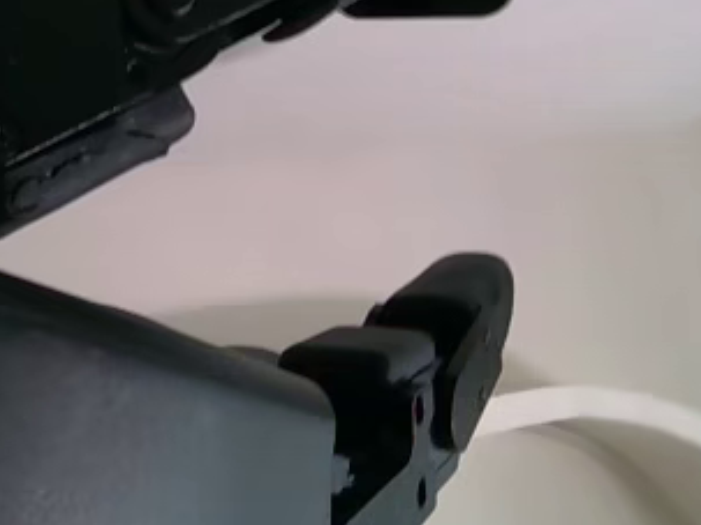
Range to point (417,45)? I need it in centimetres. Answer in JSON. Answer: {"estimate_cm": 49.0}
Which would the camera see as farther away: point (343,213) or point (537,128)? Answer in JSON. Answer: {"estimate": "point (343,213)"}
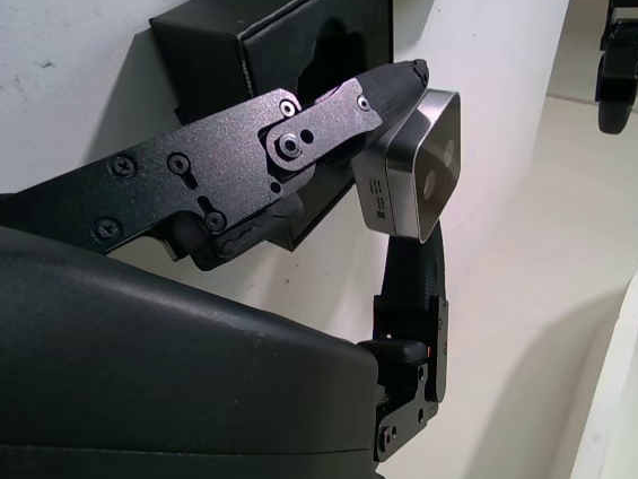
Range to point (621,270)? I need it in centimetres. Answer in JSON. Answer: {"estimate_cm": 93.7}
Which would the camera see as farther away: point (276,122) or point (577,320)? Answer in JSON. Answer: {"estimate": "point (577,320)"}
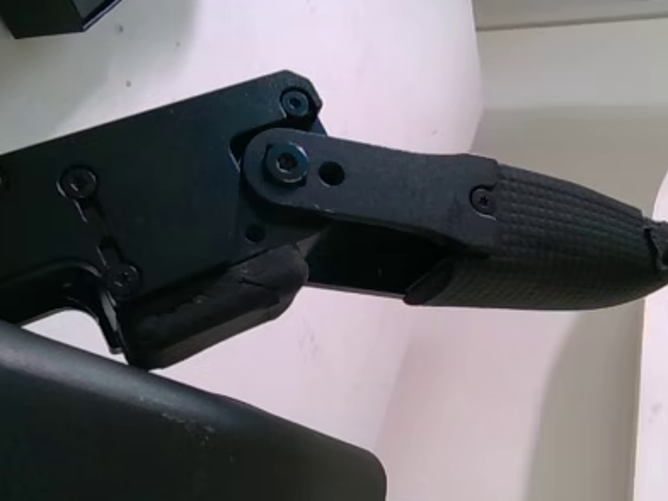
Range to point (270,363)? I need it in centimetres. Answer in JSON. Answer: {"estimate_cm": 45.5}
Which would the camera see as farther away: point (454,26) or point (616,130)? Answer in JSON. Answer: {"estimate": "point (616,130)"}
